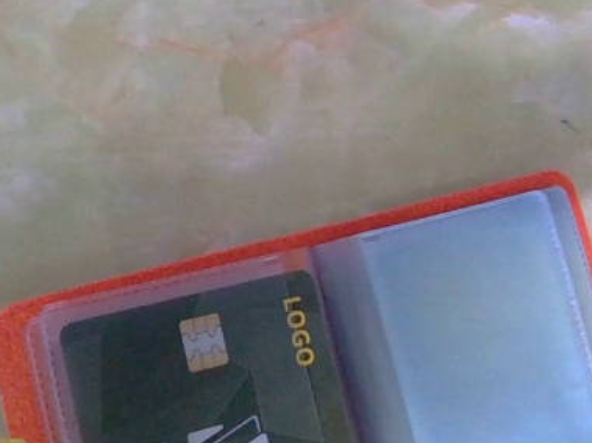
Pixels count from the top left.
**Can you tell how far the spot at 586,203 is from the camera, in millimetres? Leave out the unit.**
169

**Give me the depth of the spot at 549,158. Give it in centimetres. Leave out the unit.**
16.9

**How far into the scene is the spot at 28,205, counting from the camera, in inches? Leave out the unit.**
5.6

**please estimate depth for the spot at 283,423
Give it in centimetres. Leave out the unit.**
13.1

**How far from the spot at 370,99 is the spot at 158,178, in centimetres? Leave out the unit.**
5.9

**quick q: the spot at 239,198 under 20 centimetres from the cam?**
yes

